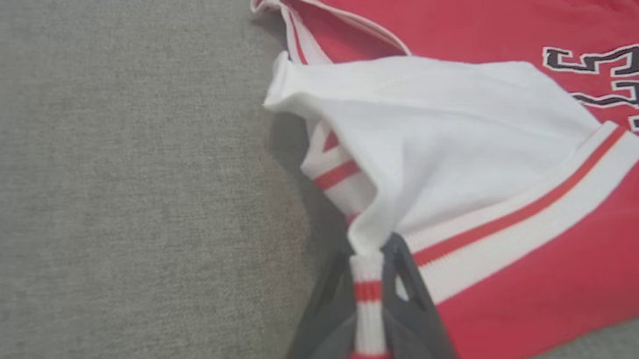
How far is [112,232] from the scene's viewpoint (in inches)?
5.27

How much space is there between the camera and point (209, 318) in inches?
4.87

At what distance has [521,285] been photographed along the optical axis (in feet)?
0.388

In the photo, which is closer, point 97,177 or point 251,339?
point 251,339

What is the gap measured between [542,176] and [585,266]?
32mm

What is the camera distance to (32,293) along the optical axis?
0.122 m

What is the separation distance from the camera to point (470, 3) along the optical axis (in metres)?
0.230

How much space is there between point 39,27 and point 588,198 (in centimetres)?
21.8

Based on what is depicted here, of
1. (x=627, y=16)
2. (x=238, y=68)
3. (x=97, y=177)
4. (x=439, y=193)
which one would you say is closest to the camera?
(x=439, y=193)

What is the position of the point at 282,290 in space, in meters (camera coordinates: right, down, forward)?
(-0.011, 0.033, 0.131)

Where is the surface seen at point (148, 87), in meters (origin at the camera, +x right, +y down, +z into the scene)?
(-0.063, -0.034, 0.169)

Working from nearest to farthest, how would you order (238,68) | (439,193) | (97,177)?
(439,193) → (97,177) → (238,68)

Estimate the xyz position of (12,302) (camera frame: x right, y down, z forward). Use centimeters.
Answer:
(-7.9, 3.2, 12.0)

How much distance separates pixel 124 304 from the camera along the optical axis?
0.404 ft

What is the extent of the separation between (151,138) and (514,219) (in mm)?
122

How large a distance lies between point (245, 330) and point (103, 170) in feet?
0.226

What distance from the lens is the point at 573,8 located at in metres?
0.244

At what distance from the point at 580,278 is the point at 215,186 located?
4.73 inches

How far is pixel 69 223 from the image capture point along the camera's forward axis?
134 millimetres

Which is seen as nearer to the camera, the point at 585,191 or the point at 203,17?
the point at 585,191

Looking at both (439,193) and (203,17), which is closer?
(439,193)

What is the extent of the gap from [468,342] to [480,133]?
0.063 meters

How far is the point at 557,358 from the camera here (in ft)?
0.425
